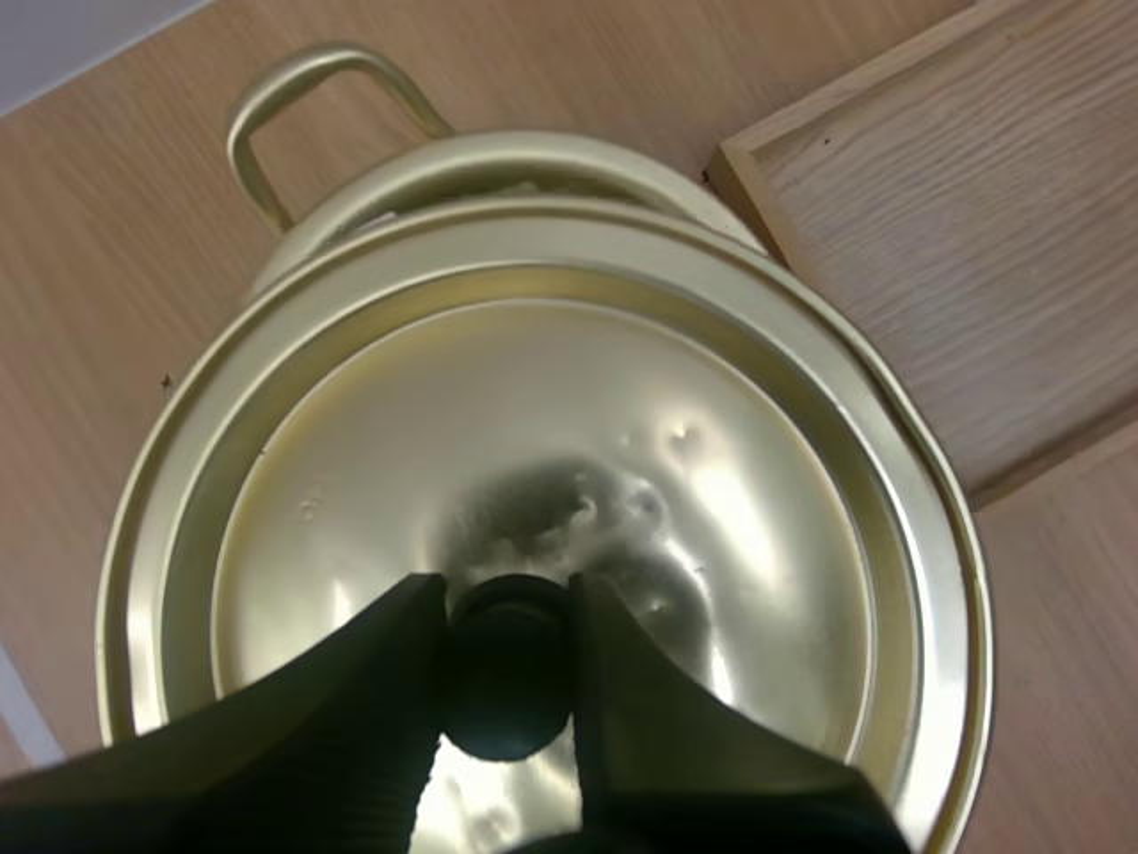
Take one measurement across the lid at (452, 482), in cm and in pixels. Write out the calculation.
True size ≈ 15.8 cm
Endpoints: (149, 442), (979, 552)
Size in the image = √((979 - 149)² + (552 - 442)²) = 837 px
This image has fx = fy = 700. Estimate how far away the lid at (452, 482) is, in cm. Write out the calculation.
Depth = focal length · true size / size in the image = 700 · 15.8 / 837 = 13.2 cm
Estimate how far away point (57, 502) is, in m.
0.249
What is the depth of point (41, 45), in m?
0.243
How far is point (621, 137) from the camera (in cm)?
25.6
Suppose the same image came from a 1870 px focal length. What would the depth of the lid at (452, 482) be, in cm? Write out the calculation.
Depth = focal length · true size / size in the image = 1870 · 15.8 / 837 = 35.3 cm
